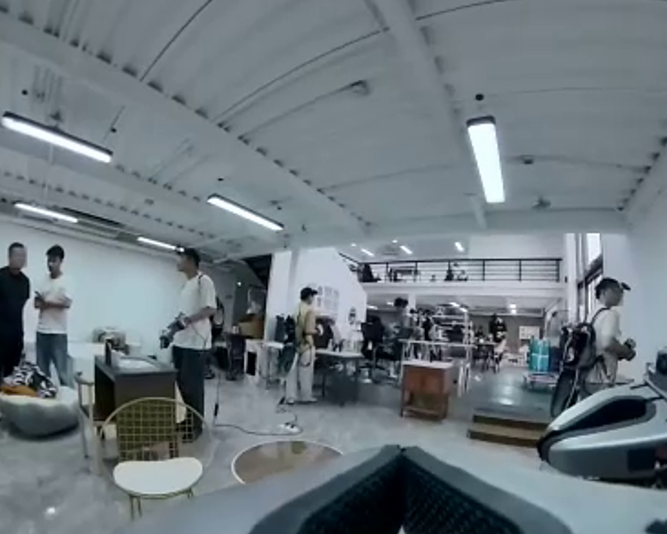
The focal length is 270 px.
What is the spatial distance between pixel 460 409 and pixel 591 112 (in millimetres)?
3751

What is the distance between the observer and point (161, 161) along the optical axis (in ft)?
10.537

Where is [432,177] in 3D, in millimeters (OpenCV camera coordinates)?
(1090, -1048, 2970)

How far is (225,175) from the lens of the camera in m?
3.554

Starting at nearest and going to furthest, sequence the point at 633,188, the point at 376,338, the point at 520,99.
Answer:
the point at 520,99 < the point at 633,188 < the point at 376,338

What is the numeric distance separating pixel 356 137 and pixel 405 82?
80.3cm

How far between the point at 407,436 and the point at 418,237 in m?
2.827

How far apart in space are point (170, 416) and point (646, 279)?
186.46 inches

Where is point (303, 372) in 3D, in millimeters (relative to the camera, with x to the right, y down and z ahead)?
(-472, 1505, 3824)

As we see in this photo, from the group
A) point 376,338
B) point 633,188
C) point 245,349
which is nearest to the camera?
point 633,188

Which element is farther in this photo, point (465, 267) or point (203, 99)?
point (465, 267)

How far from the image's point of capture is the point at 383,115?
221.5 cm

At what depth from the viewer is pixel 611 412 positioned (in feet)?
0.432

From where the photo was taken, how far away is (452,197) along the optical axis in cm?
330.7

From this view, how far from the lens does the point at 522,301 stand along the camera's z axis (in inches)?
168.74

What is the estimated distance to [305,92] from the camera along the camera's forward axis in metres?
2.088

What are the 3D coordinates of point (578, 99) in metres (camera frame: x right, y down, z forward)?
(1.680, -1.334, 1.392)

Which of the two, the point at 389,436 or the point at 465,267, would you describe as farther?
the point at 465,267

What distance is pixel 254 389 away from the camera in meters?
4.515

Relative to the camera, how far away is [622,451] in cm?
8.2

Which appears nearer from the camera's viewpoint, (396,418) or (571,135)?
(571,135)

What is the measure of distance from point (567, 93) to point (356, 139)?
1834mm

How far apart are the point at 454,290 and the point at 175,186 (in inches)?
192.02
